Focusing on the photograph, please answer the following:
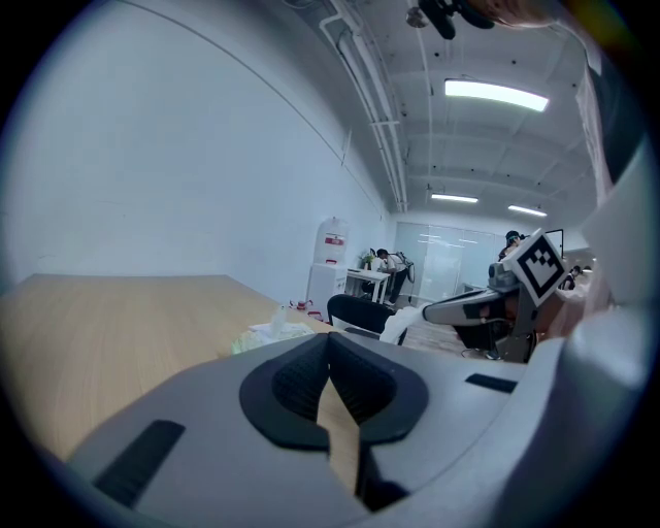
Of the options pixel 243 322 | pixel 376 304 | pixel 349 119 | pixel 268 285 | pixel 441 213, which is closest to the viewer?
pixel 243 322

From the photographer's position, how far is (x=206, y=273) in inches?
27.76

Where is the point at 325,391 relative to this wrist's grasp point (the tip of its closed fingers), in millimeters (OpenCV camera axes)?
(-14, 164, 102)

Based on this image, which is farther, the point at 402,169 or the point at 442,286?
the point at 442,286

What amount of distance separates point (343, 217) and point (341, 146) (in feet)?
2.945

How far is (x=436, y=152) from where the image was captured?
2680 millimetres

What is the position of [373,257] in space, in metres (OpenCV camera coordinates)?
(0.743, -0.055, 2.518)

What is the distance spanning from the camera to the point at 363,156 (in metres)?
2.280

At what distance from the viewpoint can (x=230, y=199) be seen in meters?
0.760

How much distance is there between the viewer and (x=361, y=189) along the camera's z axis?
2376 millimetres

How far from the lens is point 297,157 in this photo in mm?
1120

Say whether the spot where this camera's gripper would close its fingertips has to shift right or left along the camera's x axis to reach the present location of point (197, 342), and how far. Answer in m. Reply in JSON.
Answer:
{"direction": "left", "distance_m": 0.280}

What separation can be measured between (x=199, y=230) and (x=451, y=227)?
17.811ft

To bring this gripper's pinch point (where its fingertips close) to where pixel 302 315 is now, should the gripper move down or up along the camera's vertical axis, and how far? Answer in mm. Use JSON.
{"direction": "down", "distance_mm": 138}

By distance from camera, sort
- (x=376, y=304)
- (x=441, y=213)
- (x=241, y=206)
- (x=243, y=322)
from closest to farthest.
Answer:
(x=243, y=322)
(x=376, y=304)
(x=241, y=206)
(x=441, y=213)

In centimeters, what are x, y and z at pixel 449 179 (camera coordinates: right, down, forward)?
(310.9, -209.4, 316.4)

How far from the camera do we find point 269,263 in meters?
1.087

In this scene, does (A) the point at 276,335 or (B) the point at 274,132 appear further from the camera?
(B) the point at 274,132

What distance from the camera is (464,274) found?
12.002 feet

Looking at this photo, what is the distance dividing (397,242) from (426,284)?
60.41 inches

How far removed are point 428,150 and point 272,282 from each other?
4.100 meters

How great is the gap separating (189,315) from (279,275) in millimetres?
869

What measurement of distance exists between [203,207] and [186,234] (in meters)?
0.162

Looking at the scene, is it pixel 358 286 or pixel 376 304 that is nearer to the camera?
pixel 376 304

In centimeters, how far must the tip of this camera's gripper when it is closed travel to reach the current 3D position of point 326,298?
137.2

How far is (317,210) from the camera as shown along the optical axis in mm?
1477

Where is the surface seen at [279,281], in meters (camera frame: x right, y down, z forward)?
(-0.392, 0.164, 1.201)
